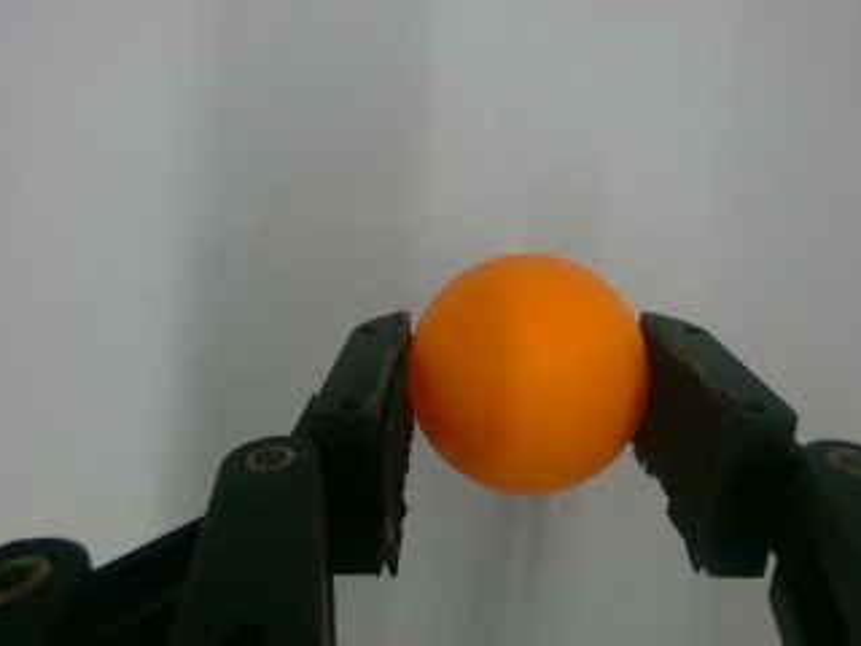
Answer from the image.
Is the orange ball small enough across to fit a 3 inches opening?
Answer:
Yes
What distance separates the orange ball from the camera? Use inches. Round it. Say it as you would aloud.
Answer:
Three inches
